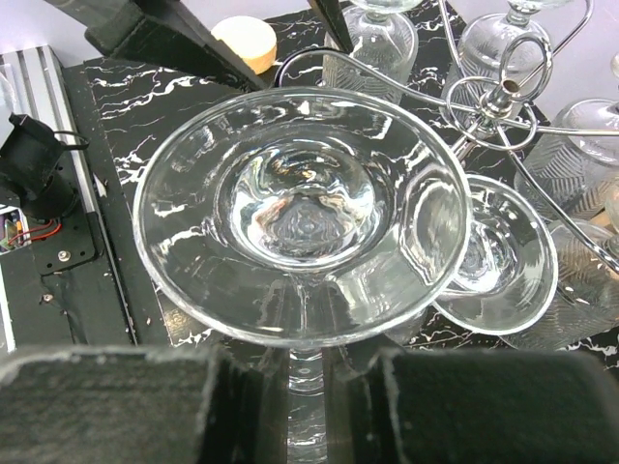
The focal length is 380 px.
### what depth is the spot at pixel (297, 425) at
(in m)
About 0.432 m

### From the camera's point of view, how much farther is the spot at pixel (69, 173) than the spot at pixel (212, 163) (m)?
About 0.433 m

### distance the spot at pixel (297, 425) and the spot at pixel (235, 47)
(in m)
About 0.566 m

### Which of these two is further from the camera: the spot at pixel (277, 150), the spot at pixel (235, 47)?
The spot at pixel (235, 47)

